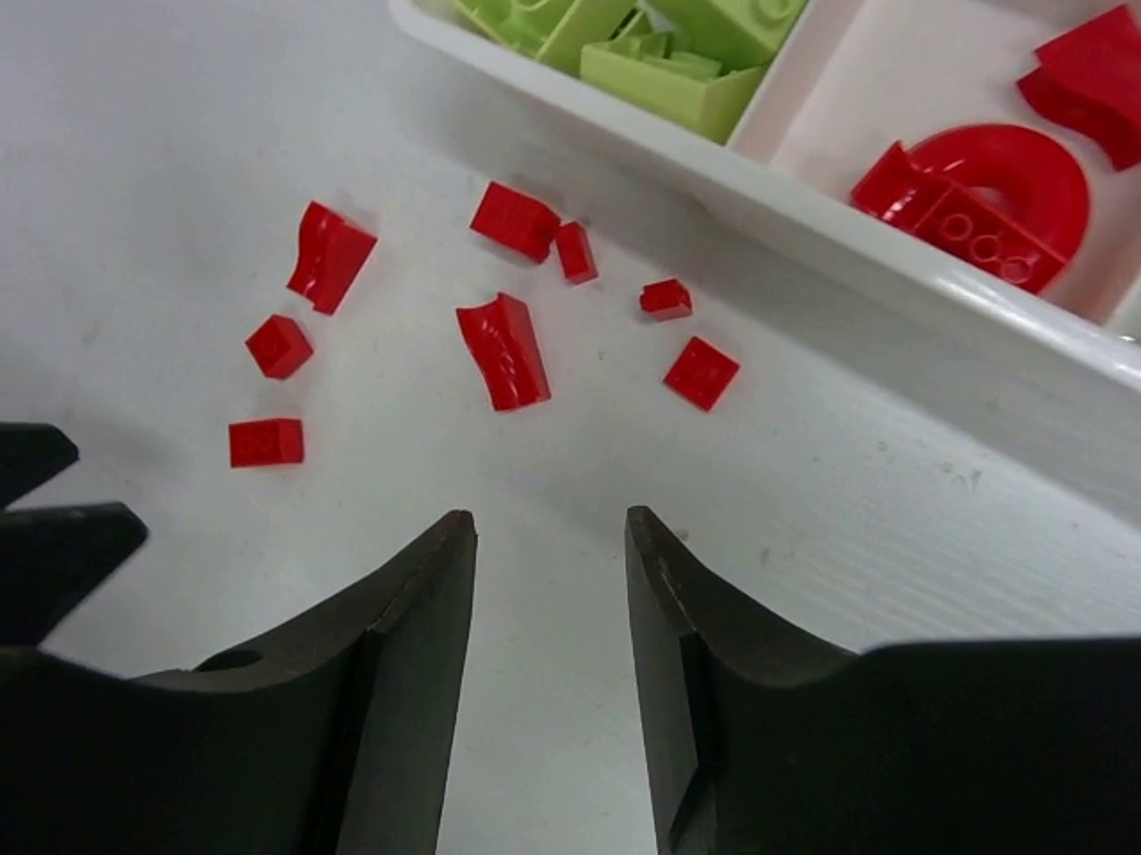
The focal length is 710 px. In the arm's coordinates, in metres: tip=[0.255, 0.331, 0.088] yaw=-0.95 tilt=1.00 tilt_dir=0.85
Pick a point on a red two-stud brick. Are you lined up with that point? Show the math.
Red two-stud brick: at (279, 346)
Spot straight below the gripper: (628, 514)
Offset right in the picture ≈ -0.119 m
Offset up in the picture ≈ 0.058 m
Picture right, in the arm's axes = (cos(yaw), sin(yaw)) = (cos(-0.95), sin(-0.95)) = (0.582, -0.813)
Picture up, in the arm's axes = (-sin(yaw), cos(yaw)) = (0.813, 0.582)
Move = offset right * picture right + offset up * picture up = -0.119 * (0.582, -0.813) + 0.058 * (0.813, 0.582) = (-0.022, 0.131) m
Goal = tip + move = (0.255, 0.331) + (-0.022, 0.131) = (0.233, 0.462) m
Distance to move = sqrt((-0.022)^2 + 0.131^2) = 0.133 m
Lined up (within 0.02 m)? 0.133 >= 0.02, so no
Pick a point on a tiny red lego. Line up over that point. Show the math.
Tiny red lego: at (703, 373)
Spot straight below the gripper: (628, 514)
Offset right in the picture ≈ 0.024 m
Offset up in the picture ≈ 0.041 m
Picture right, in the arm's axes = (cos(yaw), sin(yaw)) = (cos(-0.95), sin(-0.95)) = (0.582, -0.813)
Picture up, in the arm's axes = (-sin(yaw), cos(yaw)) = (0.813, 0.582)
Move = offset right * picture right + offset up * picture up = 0.024 * (0.582, -0.813) + 0.041 * (0.813, 0.582) = (0.047, 0.004) m
Goal = tip + move = (0.255, 0.331) + (0.047, 0.004) = (0.302, 0.335) m
Distance to move = sqrt(0.047^2 + 0.004^2) = 0.047 m
Lined up before the move (within 0.02 m)? 0.047 >= 0.02, so no
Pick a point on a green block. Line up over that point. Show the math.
Green block: at (651, 72)
Spot straight below the gripper: (628, 514)
Offset right in the picture ≈ 0.024 m
Offset up in the picture ≈ 0.099 m
Picture right, in the arm's axes = (cos(yaw), sin(yaw)) = (cos(-0.95), sin(-0.95)) = (0.582, -0.813)
Picture up, in the arm's axes = (-sin(yaw), cos(yaw)) = (0.813, 0.582)
Move = offset right * picture right + offset up * picture up = 0.024 * (0.582, -0.813) + 0.099 * (0.813, 0.582) = (0.094, 0.038) m
Goal = tip + move = (0.255, 0.331) + (0.094, 0.038) = (0.349, 0.369) m
Distance to move = sqrt(0.094^2 + 0.038^2) = 0.101 m
Lined up before the move (within 0.02 m)? 0.101 >= 0.02, so no
